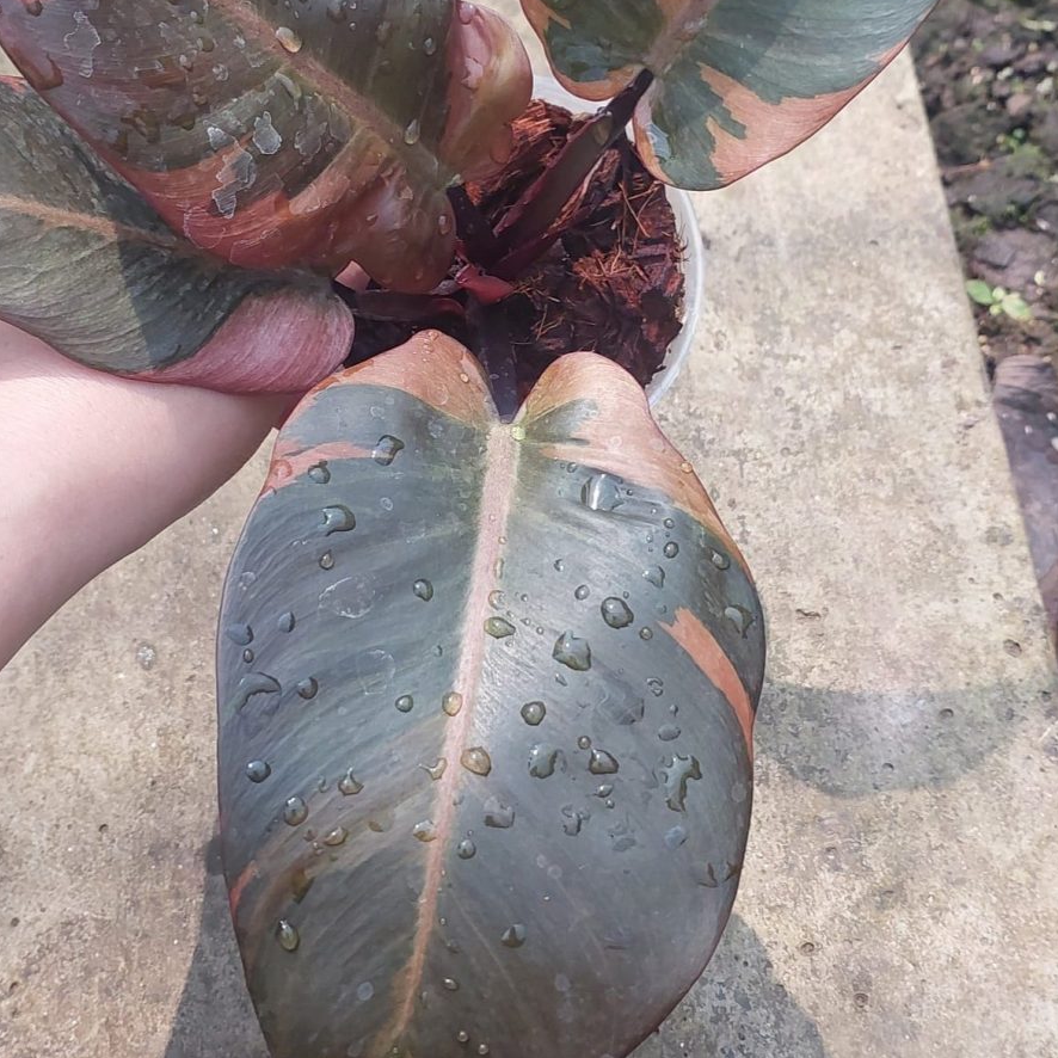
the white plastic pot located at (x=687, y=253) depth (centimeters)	38
